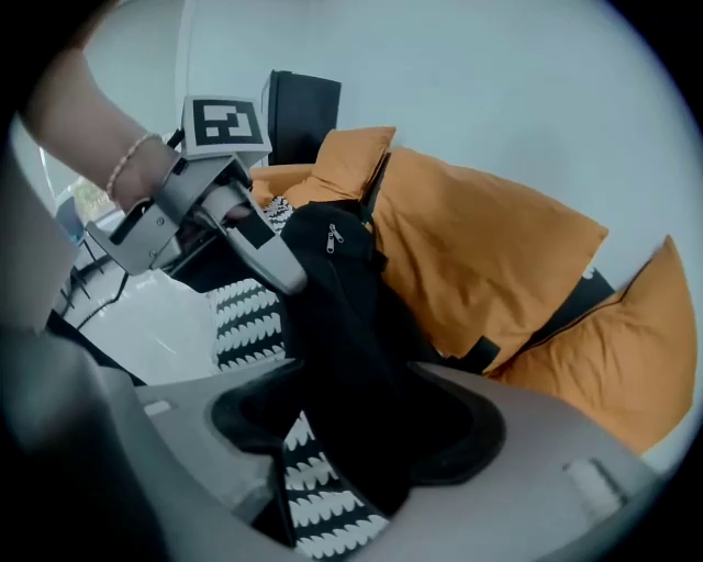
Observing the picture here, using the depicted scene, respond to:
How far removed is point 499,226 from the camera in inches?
8.30

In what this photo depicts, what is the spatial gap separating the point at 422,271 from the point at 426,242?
5.9 cm

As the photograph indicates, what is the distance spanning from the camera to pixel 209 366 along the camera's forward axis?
23.9cm

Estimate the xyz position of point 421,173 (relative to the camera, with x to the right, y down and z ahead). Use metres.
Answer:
(0.153, -0.235, 0.315)

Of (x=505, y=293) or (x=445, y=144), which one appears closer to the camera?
(x=505, y=293)

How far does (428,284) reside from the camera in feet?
0.98

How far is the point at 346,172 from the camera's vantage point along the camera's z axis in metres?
0.54

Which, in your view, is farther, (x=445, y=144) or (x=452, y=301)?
(x=445, y=144)

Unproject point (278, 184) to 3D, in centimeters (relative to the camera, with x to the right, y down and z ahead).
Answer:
(-35.5, -46.3, 70.3)

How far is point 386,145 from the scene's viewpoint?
1.583 ft

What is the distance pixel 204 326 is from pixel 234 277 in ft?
0.94

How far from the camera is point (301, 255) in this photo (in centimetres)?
22.6

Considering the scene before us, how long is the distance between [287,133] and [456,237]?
99.4cm

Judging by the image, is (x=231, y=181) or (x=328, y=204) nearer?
(x=231, y=181)

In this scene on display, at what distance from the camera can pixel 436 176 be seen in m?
0.28

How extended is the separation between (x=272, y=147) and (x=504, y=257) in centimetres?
108.3

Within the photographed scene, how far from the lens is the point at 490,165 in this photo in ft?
1.00
